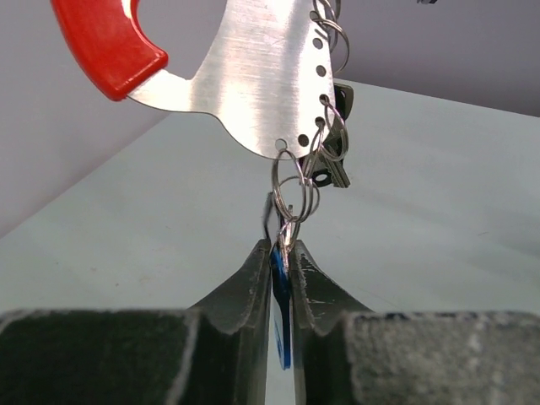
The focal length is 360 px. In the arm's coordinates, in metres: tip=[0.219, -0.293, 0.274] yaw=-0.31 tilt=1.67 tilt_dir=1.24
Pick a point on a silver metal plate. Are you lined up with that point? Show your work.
Silver metal plate: at (261, 80)
Going straight down, the gripper lands: below the image
Offset right in the image ≈ -0.003 m
Offset up in the image ≈ 0.058 m
Image right, in the arm's axes = (cos(yaw), sin(yaw)) = (cos(-0.31), sin(-0.31)) = (0.952, -0.305)
Image up, in the arm's axes = (-sin(yaw), cos(yaw)) = (0.305, 0.952)
Move = offset right × image right + offset up × image up = -0.003 × (0.952, -0.305) + 0.058 × (0.305, 0.952) = (0.015, 0.056) m
New position = tip + move = (0.219, -0.293) + (0.015, 0.056) = (0.234, -0.237) m
Distance to move = √(0.015² + 0.056²) = 0.058 m
Lined up (within 0.02 m)? 0.058 ≥ 0.02, so no
